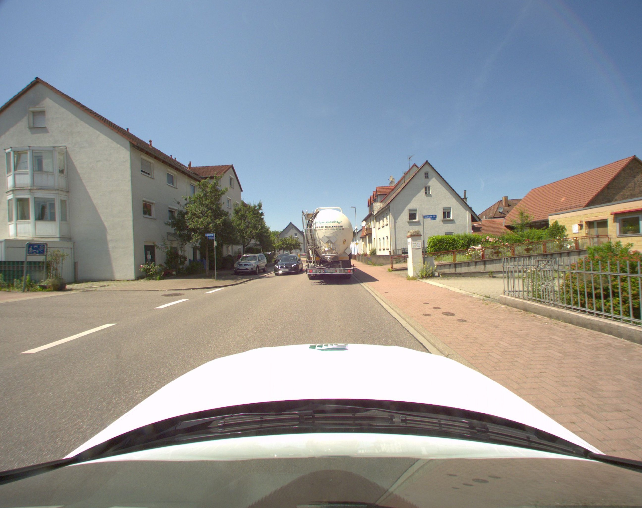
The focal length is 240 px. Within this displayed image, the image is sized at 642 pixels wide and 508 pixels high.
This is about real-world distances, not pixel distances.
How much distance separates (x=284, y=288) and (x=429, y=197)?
22923 mm

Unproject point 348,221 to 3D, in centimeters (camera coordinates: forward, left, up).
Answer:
(1199, -116, 153)

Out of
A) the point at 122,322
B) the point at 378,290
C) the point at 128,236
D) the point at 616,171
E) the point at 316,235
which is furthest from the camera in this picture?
the point at 616,171

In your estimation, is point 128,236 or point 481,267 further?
point 481,267

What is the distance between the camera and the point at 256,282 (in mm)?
14369

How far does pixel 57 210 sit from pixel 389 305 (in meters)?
19.2

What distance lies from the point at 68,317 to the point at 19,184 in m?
14.0

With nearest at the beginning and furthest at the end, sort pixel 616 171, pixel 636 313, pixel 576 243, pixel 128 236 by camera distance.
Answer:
1. pixel 636 313
2. pixel 128 236
3. pixel 576 243
4. pixel 616 171

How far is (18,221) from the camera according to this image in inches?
535

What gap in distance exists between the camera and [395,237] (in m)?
27.7

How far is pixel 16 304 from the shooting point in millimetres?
7542

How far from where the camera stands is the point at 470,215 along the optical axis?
27063mm

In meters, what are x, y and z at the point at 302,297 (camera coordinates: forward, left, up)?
(8.39, 0.80, -1.54)

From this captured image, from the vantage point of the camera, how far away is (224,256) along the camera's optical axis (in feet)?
83.3

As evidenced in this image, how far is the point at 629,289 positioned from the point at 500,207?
44570 mm

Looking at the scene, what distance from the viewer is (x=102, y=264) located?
14.5m

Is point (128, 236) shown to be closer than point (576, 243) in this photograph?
Yes

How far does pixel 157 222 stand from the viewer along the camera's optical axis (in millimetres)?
16582

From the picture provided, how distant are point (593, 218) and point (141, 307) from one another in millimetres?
26845

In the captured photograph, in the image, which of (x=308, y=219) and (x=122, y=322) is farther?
(x=308, y=219)

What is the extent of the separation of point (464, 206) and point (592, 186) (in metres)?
11.9

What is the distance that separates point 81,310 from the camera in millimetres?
6995

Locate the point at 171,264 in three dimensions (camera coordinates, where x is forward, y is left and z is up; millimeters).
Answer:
(17421, 11202, -836)
